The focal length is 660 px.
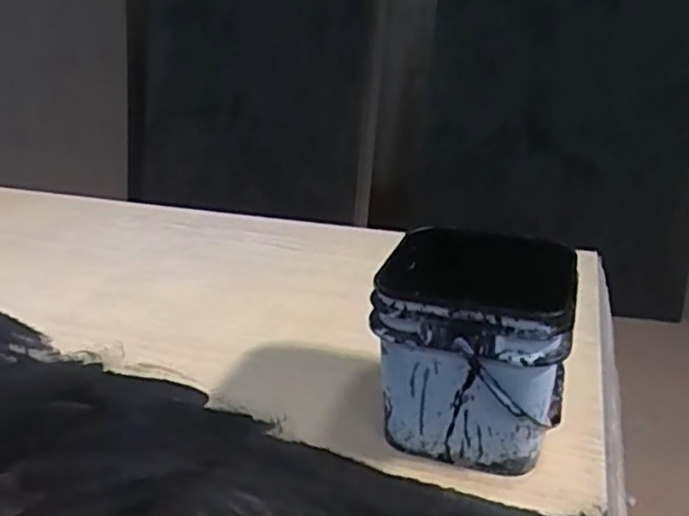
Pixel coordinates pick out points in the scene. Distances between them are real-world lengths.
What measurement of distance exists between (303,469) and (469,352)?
0.221 m

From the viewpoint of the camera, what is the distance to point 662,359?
250.4cm

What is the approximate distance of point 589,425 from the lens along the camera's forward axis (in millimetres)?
773

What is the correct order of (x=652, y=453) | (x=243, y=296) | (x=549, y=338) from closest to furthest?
(x=549, y=338) → (x=243, y=296) → (x=652, y=453)

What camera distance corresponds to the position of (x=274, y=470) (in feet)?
2.342

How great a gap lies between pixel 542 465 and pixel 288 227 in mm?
749

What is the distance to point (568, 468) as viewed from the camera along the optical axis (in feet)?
2.345

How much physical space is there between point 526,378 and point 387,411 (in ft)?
0.535

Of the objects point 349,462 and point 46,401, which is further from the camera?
point 46,401

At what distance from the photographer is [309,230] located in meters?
1.327

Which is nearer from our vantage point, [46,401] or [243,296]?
[46,401]

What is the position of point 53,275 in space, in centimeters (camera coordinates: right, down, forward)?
(-50.9, 3.1, 115.6)

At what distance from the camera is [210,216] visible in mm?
1407

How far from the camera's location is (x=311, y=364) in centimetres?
90.6

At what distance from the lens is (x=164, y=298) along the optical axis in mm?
1089

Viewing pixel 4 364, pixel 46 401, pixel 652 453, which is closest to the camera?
pixel 46 401

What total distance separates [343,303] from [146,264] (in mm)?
406

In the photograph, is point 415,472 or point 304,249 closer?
point 415,472

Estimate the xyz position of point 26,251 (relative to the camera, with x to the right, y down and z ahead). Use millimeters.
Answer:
(-599, -12, 1248)

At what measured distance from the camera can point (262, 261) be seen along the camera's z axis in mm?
1200

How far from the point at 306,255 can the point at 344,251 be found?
0.077 m

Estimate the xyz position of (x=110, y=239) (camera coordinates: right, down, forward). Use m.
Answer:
(-0.458, -0.036, 1.295)

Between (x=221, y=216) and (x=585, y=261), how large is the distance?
0.734 m
